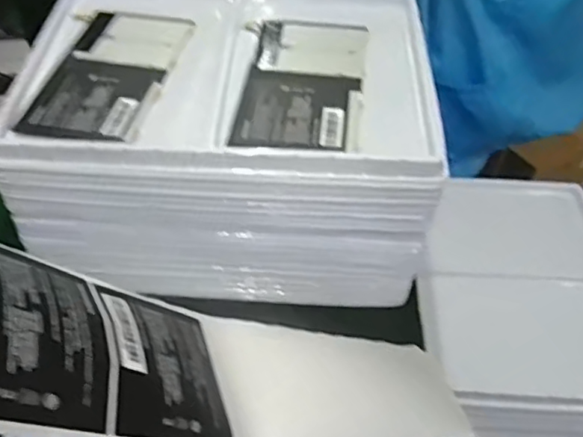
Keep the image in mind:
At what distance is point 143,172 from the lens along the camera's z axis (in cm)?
41.9

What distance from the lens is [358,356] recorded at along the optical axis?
41.7cm

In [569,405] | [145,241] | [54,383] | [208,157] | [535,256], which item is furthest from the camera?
[535,256]

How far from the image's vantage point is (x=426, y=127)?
444 millimetres

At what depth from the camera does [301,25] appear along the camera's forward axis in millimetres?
529

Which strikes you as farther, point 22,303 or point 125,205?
point 125,205

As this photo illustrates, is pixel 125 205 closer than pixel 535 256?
Yes

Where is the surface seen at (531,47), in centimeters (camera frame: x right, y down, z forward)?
(37.4, -26.5, 98.7)

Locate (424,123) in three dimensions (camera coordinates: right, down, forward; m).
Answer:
(0.096, -0.068, 0.448)

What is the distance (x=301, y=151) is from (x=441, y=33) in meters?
0.608

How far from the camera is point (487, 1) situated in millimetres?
912

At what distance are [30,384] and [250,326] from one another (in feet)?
0.594

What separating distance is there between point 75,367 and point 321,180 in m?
0.241

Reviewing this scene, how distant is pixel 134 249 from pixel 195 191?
0.276 ft

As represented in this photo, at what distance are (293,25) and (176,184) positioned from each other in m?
0.195

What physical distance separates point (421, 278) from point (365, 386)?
11.52 inches

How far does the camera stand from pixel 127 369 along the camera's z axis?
9.86 inches

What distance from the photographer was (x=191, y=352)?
0.305 meters

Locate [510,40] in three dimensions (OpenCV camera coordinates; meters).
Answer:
(0.332, -0.269, 0.961)

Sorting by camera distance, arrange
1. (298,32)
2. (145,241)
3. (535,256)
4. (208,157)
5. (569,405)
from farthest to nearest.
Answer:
(535,256) > (569,405) > (298,32) > (145,241) > (208,157)

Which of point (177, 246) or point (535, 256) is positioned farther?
point (535, 256)

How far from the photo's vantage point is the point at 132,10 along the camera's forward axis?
551mm

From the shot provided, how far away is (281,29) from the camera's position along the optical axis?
524mm
